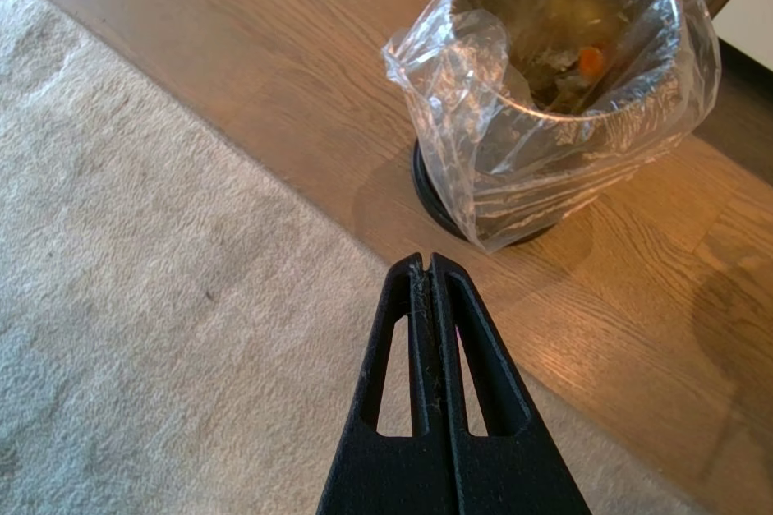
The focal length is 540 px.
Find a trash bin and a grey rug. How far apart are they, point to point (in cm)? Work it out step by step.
Trash bin: pixel (560, 86), depth ≈ 62.9 cm
Grey rug: pixel (114, 300), depth ≈ 72.9 cm
Gap across the image ≈ 62.7 cm
Depth gap = 72.9 - 62.9 = 10.0 cm
Straight-line distance = √(gap across the image² + depth gap²) = √(62.7² + 10.0²) = 63.5 cm
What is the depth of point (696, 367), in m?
0.71
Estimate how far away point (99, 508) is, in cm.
67.8
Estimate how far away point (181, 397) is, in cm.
70.3
